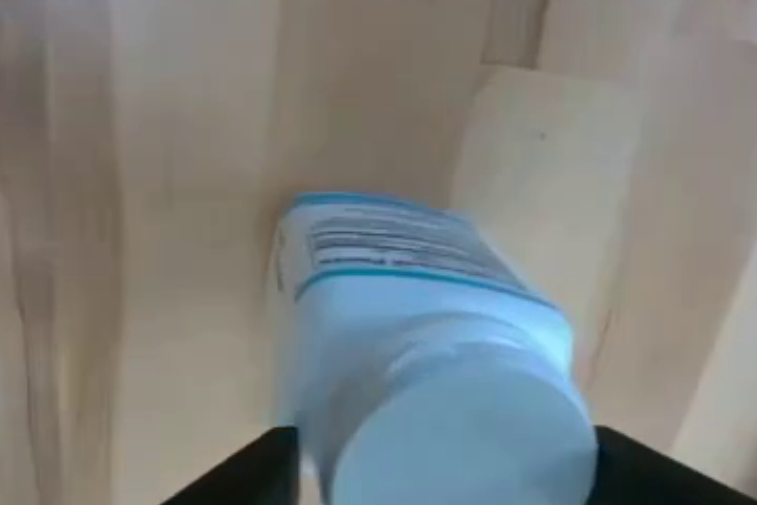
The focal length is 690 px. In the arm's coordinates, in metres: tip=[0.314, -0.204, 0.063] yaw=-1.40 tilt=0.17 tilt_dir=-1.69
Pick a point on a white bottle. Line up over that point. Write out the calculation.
White bottle: at (427, 402)
Going straight down, the gripper lands at: (456, 465)
Gap right in the picture ≈ -0.008 m
Gap up in the picture ≈ 0.019 m
Picture right, in the arm's axes = (cos(yaw), sin(yaw)) = (cos(-1.40), sin(-1.40)) = (0.170, -0.985)
Picture up, in the arm's axes = (-sin(yaw), cos(yaw)) = (0.985, 0.170)
Move = gap right × picture right + gap up × picture up = -0.008 × (0.170, -0.985) + 0.019 × (0.985, 0.170) = (0.017, 0.011) m
New position = tip + move = (0.314, -0.204) + (0.017, 0.011) = (0.331, -0.193) m
Length of the move = √(0.017² + 0.011²) = 0.02025 m
Lined up before the move (within 0.02 m)? 0.02025 ≥ 0.02, so no
